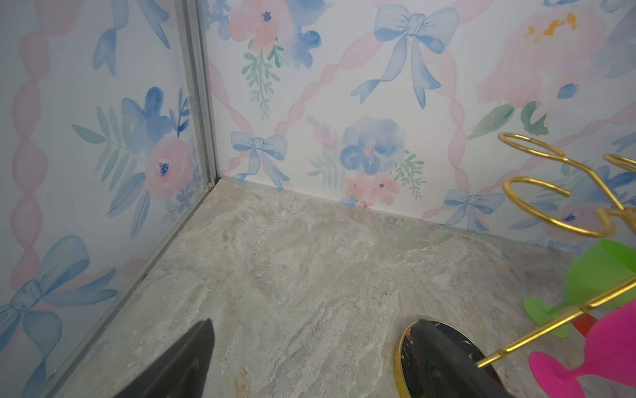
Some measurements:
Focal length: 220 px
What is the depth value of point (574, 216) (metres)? Approx. 0.57 meters.
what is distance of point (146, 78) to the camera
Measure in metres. Approx. 0.36 meters.
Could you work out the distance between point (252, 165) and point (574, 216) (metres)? Approx. 0.84 meters.
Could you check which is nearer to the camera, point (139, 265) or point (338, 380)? Point (338, 380).
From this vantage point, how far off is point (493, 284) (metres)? Approx. 0.48 meters.
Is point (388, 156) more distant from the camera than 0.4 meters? Yep.
